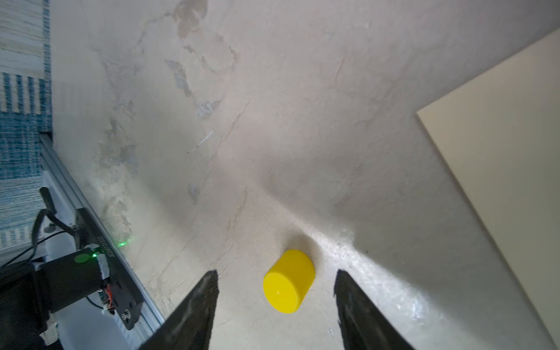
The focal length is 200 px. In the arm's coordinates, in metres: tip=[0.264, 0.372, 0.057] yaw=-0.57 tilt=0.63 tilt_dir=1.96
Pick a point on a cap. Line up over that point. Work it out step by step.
Cap: pixel (289, 280)
Where the gripper would land: (304, 250)
Error right in the picture ≈ 0.000 m
Error up in the picture ≈ -0.007 m
Picture right, in the arm's axes = (cos(yaw), sin(yaw)) = (cos(-0.57), sin(-0.57)) = (0.842, -0.540)
Picture up, in the arm's axes = (-sin(yaw), cos(yaw)) = (0.540, 0.842)
Move = error right × picture right + error up × picture up = 0.000 × (0.842, -0.540) + (-0.007) × (0.540, 0.842) = (-0.004, -0.006) m
Goal = tip + move = (0.264, 0.372) + (-0.004, -0.006) = (0.260, 0.366) m
Distance to move = √((-0.004)² + (-0.006)²) = 0.007 m
Lined up before moving (within 0.02 m)? 0.007 < 0.02, so yes
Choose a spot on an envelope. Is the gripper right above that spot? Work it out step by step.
Envelope: pixel (499, 152)
Where the gripper would land: (304, 250)
Error right in the picture ≈ 0.082 m
Error up in the picture ≈ 0.059 m
Picture right, in the arm's axes = (cos(yaw), sin(yaw)) = (cos(-0.57), sin(-0.57)) = (0.842, -0.540)
Picture up, in the arm's axes = (-sin(yaw), cos(yaw)) = (0.540, 0.842)
Move = error right × picture right + error up × picture up = 0.082 × (0.842, -0.540) + 0.059 × (0.540, 0.842) = (0.101, 0.005) m
Goal = tip + move = (0.264, 0.372) + (0.101, 0.005) = (0.365, 0.377) m
Distance to move = √(0.101² + 0.005²) = 0.101 m
Lined up (within 0.02 m)? 0.101 ≥ 0.02, so no
